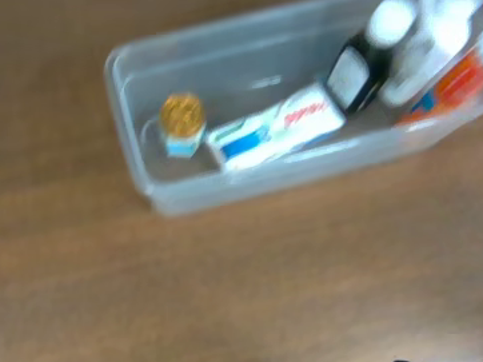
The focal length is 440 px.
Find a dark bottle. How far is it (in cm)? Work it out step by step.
Position in the image: (362, 64)
Endpoints: (347, 41), (391, 63)
Size in the image = sqrt((391 - 347)**2 + (63 - 41)**2) = 49 px
Physical size ~ 4.3 cm
Depth = focal length * physical size / size in the image = 440 * 4.3 / 49 = 38.6 cm
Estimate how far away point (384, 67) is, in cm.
37.6
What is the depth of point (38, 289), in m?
0.399
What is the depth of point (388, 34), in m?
0.346
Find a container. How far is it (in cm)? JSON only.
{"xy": [244, 59], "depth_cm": 40.0}
